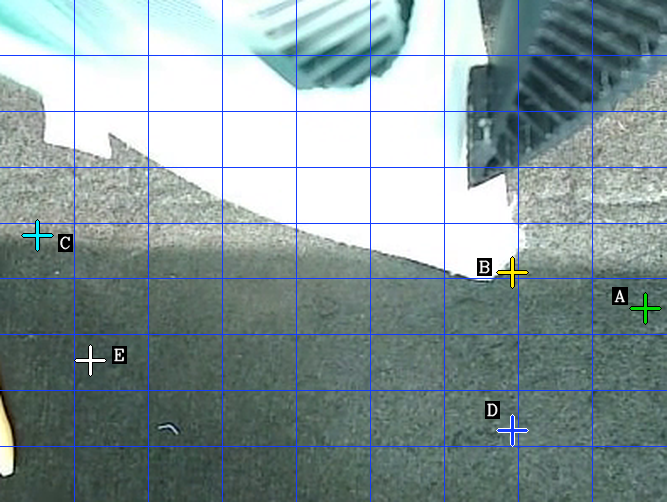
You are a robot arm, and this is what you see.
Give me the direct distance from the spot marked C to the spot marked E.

Approximately 5 cm

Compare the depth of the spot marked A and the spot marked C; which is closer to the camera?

The spot marked A

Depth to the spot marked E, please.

Approximately 25 cm

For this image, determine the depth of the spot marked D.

Approximately 22 cm

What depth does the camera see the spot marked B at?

Approximately 23 cm

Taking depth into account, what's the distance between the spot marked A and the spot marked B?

Approximately 4 cm

